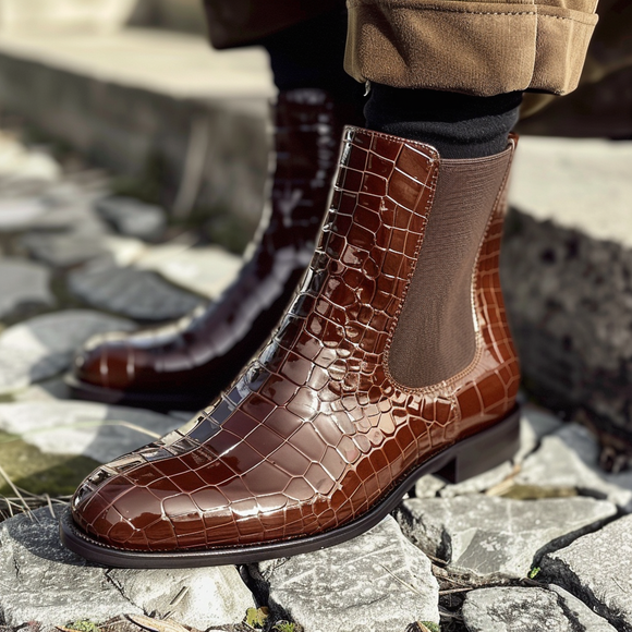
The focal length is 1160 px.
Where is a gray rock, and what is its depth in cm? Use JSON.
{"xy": [496, 530], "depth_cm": 72.6}
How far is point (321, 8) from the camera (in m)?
0.782
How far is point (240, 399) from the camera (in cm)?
67.9
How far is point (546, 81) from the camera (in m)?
0.621
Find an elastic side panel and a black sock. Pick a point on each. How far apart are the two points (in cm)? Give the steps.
Elastic side panel: at (447, 276), depth ≈ 70.3 cm
Black sock: at (445, 119), depth ≈ 64.8 cm
Offset across the image ≈ 8.6 cm
Depth offset = 70.3 - 64.8 = 5.5 cm
Distance = sqrt(offset across the image^2 + depth offset^2) = sqrt(8.6^2 + 5.5^2) = 10.2 cm
